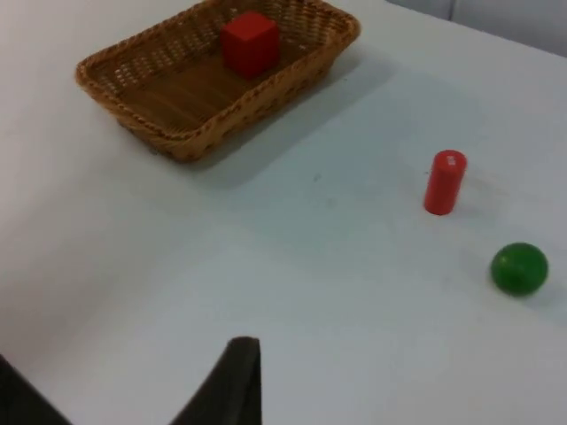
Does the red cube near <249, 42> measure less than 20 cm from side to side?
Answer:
yes
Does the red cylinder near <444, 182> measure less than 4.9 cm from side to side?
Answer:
yes
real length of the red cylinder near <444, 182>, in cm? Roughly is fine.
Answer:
About 6 cm.
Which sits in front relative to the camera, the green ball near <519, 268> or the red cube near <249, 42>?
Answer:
It looks like the green ball is nearer.
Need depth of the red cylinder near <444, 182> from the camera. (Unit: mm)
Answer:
Close to 485 mm.
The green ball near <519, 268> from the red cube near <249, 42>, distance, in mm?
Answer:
379 mm or so.
